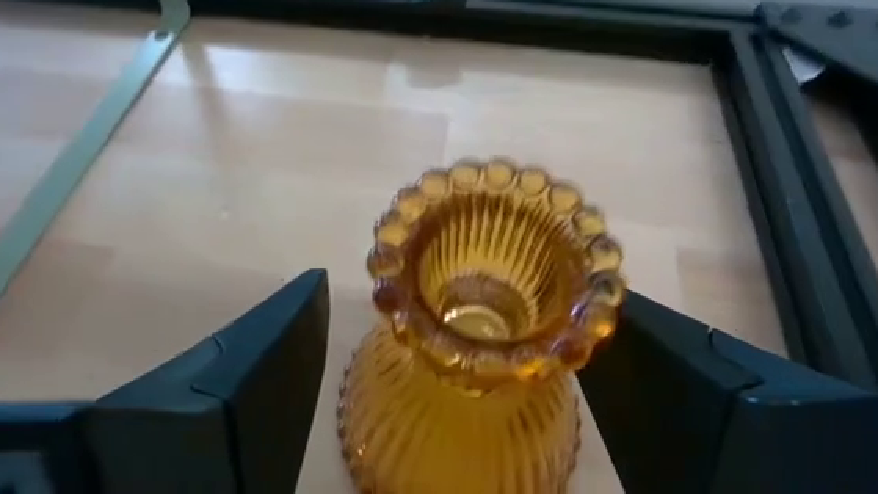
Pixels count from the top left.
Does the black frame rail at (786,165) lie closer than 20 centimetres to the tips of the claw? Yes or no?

Yes.

